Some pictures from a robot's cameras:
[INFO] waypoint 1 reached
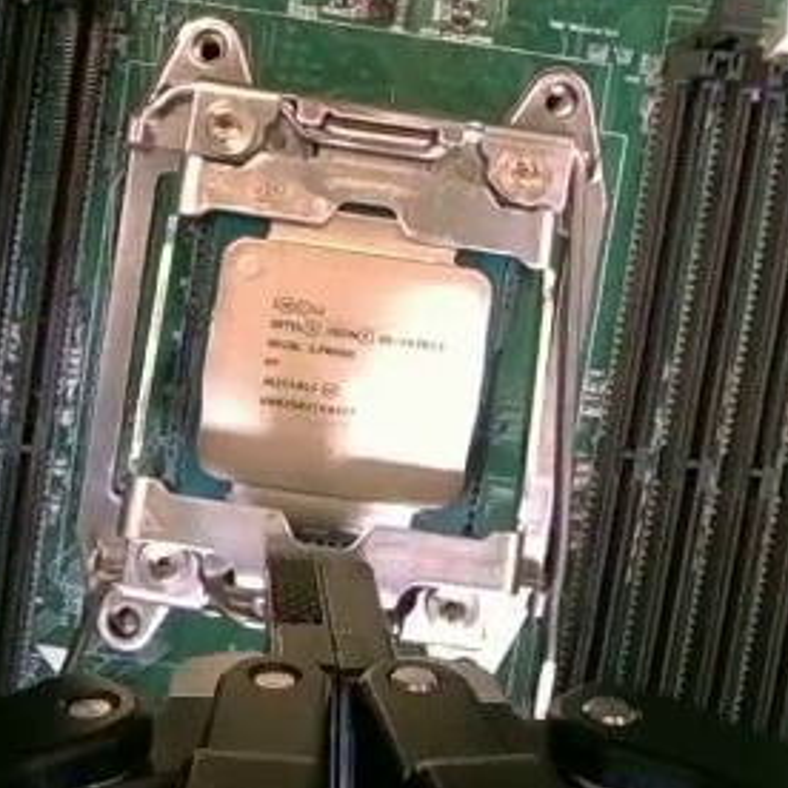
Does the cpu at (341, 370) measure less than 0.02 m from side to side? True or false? False.
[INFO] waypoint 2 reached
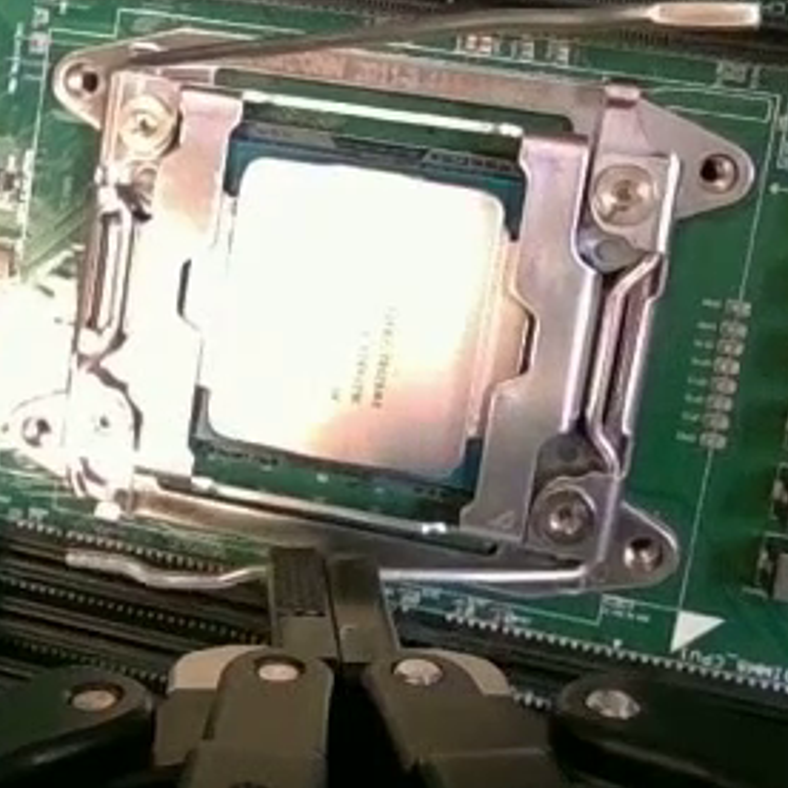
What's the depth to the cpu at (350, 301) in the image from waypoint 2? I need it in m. Approx. 0.162 m.
